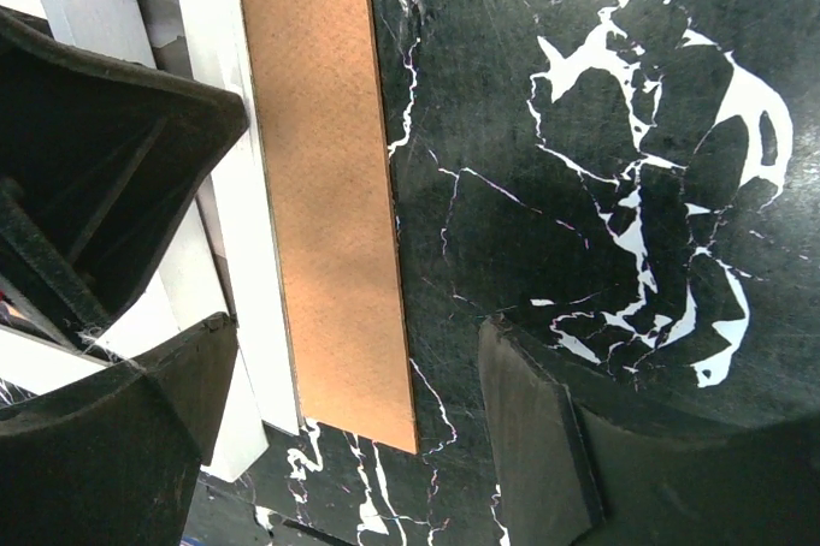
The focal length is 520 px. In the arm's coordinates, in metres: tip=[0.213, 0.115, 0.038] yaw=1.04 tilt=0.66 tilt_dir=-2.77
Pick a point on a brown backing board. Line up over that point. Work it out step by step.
Brown backing board: at (304, 5)
Going straight down, the gripper lands at: (397, 285)
Error right in the image ~ -0.029 m
Error up in the image ~ 0.081 m
Image right, in the arm's axes = (cos(yaw), sin(yaw)) = (cos(1.04), sin(1.04)) = (0.506, 0.862)
Image up, in the arm's axes = (-sin(yaw), cos(yaw)) = (-0.862, 0.506)
Move = error right * image right + error up * image up = -0.029 * (0.506, 0.862) + 0.081 * (-0.862, 0.506) = (-0.084, 0.016) m
New position = tip + move = (0.213, 0.115) + (-0.084, 0.016) = (0.129, 0.131) m
Distance to move = sqrt((-0.084)**2 + 0.016**2) = 0.086 m
Lined up to begin with (within 0.02 m)? 0.086 >= 0.02, so no
